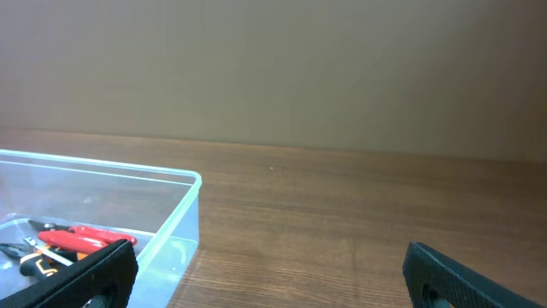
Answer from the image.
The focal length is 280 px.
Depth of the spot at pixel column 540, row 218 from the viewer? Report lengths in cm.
42.5 centimeters
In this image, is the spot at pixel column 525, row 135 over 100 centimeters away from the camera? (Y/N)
N
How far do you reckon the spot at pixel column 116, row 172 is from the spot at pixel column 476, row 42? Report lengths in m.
0.640 meters
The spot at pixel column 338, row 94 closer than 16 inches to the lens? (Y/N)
N
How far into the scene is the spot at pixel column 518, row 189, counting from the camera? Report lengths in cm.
49.8 centimeters
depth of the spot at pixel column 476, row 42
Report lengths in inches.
20.0 inches
